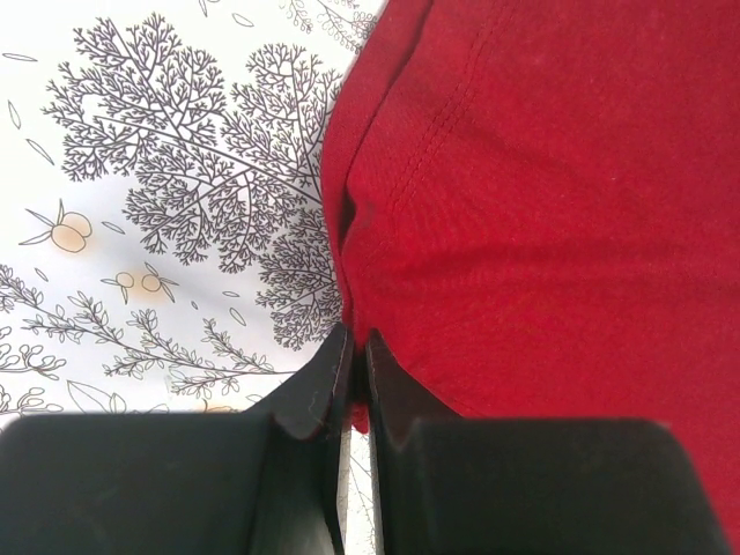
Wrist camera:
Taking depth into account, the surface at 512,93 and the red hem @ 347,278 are 0.083 meters apart.
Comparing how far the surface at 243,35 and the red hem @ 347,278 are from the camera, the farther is the red hem @ 347,278.
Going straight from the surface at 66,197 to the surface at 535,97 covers 0.160 meters.
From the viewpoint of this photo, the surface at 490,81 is 0.147 meters away.
